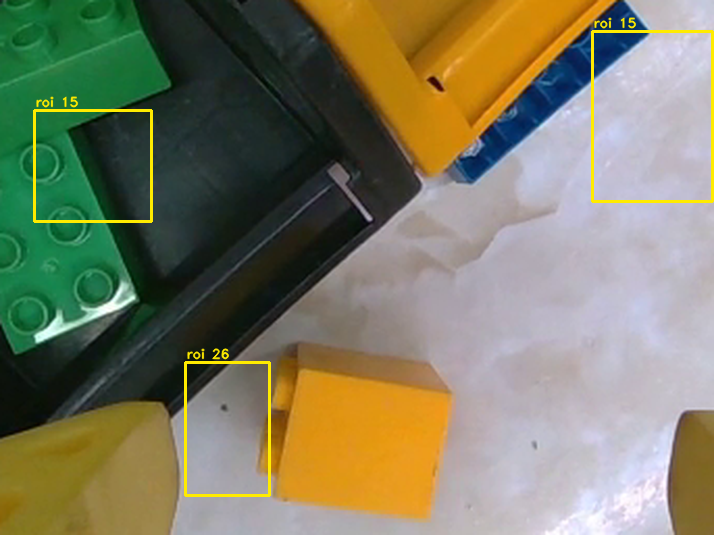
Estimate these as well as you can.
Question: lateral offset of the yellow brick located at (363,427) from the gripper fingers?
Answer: left: 14 mm

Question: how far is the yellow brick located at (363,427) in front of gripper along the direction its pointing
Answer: 78 mm

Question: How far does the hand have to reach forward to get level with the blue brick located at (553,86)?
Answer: 137 mm

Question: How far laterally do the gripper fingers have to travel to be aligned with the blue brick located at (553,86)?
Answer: right: 35 mm

